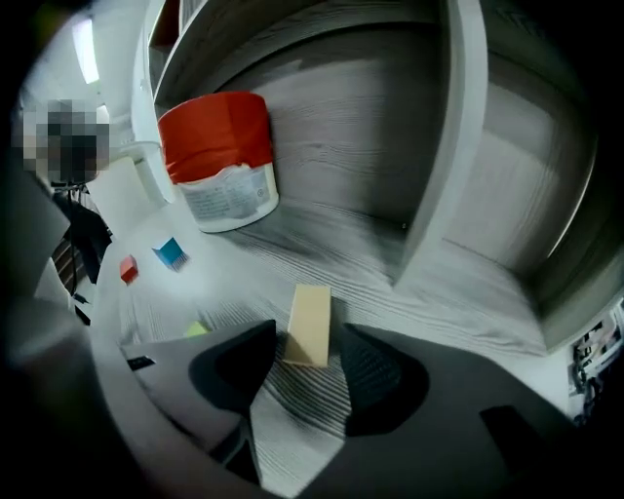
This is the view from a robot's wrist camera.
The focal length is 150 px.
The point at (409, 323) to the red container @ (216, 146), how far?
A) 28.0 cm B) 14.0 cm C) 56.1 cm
A)
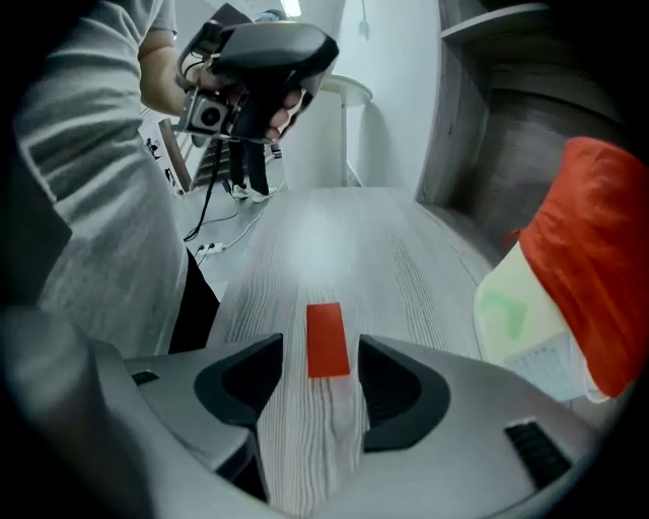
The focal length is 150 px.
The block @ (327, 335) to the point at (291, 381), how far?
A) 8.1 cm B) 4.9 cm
B)
